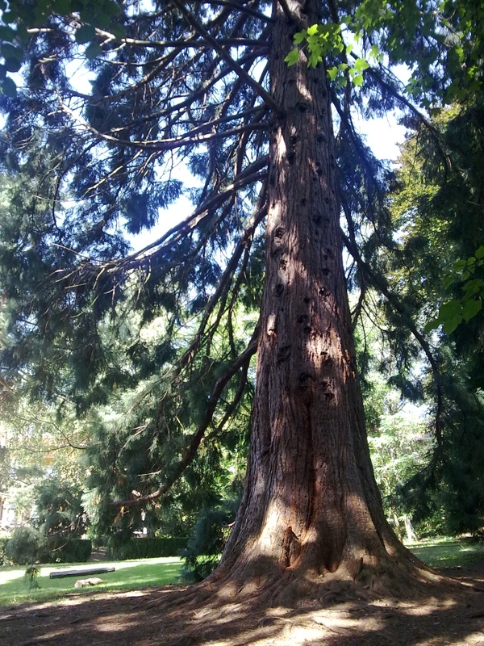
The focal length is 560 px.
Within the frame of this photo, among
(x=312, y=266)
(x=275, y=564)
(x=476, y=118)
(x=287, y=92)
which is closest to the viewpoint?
(x=275, y=564)

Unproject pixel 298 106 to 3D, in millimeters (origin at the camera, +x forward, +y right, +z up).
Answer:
(5062, 513, 1954)

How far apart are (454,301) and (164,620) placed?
240 centimetres

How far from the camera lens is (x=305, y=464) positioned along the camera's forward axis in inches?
146

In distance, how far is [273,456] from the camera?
3.86 meters

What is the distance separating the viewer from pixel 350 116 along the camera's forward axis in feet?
22.0

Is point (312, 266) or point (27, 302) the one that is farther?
point (27, 302)

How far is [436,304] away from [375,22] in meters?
7.92

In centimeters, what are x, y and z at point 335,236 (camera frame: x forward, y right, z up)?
(464, 78, 72)

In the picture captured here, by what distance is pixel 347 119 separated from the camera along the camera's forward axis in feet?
21.8

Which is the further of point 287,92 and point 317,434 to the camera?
point 287,92

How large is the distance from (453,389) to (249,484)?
3434 millimetres

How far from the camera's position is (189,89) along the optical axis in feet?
23.6

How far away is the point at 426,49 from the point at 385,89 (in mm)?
1145

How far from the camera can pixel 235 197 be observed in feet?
21.6

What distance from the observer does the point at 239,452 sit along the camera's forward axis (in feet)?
23.7

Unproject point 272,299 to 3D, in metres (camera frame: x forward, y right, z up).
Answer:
(4.42, 0.24, 0.18)

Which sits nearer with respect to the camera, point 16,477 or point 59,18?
point 59,18

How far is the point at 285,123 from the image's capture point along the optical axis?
5.03m

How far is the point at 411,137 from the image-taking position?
719 cm

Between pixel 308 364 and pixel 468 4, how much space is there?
285cm

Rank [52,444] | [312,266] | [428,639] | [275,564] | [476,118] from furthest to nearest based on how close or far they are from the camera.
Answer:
[52,444] > [476,118] > [312,266] > [275,564] > [428,639]

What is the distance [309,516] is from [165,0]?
4.73 meters
